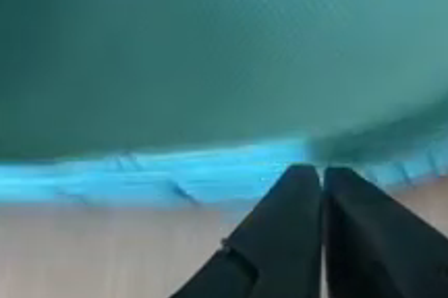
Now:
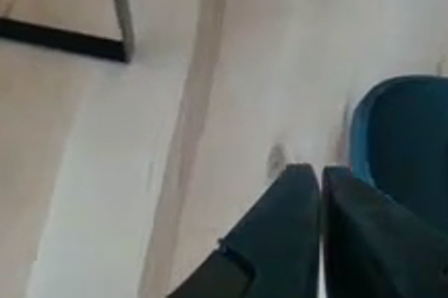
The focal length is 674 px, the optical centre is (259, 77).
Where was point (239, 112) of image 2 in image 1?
out of view
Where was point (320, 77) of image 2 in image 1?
out of view
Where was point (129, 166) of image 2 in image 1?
out of view
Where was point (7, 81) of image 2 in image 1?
out of view
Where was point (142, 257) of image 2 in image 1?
out of view
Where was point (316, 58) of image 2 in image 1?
out of view
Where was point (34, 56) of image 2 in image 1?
out of view
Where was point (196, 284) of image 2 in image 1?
on the gripper
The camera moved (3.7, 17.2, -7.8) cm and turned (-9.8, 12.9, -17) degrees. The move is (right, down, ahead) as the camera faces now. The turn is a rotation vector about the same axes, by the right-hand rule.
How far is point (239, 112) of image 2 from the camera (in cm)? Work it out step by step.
Same point in image 1: out of view, so can't triangulate
Estimated depth ~ 30.2 cm
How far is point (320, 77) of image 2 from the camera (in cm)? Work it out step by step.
Same point in image 1: out of view, so can't triangulate
Estimated depth ~ 31.2 cm
